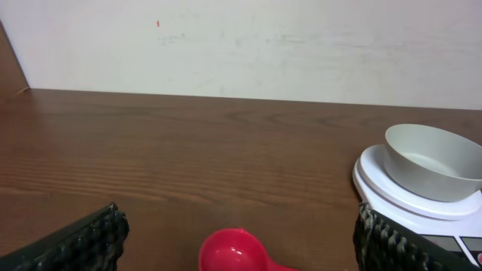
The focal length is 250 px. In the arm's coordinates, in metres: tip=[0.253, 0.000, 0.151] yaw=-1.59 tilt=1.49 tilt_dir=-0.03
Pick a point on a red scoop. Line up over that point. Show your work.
Red scoop: pixel (235, 254)
Spot straight below the gripper: below the image
Gap right in the image ≈ -0.002 m
Gap up in the image ≈ 0.084 m
Image right, in the arm's axes = (cos(yaw), sin(yaw)) = (cos(-1.59), sin(-1.59)) = (-0.019, -1.000)
Image up, in the arm's axes = (-sin(yaw), cos(yaw)) = (1.000, -0.019)
Move = gap right * image right + gap up * image up = -0.002 * (-0.019, -1.000) + 0.084 * (1.000, -0.019) = (0.084, 0.000) m
New position = tip + move = (0.253, 0.000) + (0.084, 0.000) = (0.337, 0.000) m
Distance to move = sqrt(0.084^2 + 0.000^2) = 0.084 m
Already lined up (within 0.02 m)? 0.084 >= 0.02, so no
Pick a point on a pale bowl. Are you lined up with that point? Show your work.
Pale bowl: pixel (432, 161)
Spot straight below the gripper: below the image
Gap right in the image ≈ 0.274 m
Gap up in the image ≈ 0.211 m
Image right, in the arm's axes = (cos(yaw), sin(yaw)) = (cos(-1.59), sin(-1.59)) = (-0.019, -1.000)
Image up, in the arm's axes = (-sin(yaw), cos(yaw)) = (1.000, -0.019)
Move = gap right * image right + gap up * image up = 0.274 * (-0.019, -1.000) + 0.211 * (1.000, -0.019) = (0.206, -0.278) m
New position = tip + move = (0.253, 0.000) + (0.206, -0.278) = (0.459, -0.278) m
Distance to move = sqrt(0.206^2 + (-0.278)^2) = 0.346 m
Lined up (within 0.02 m)? 0.346 >= 0.02, so no
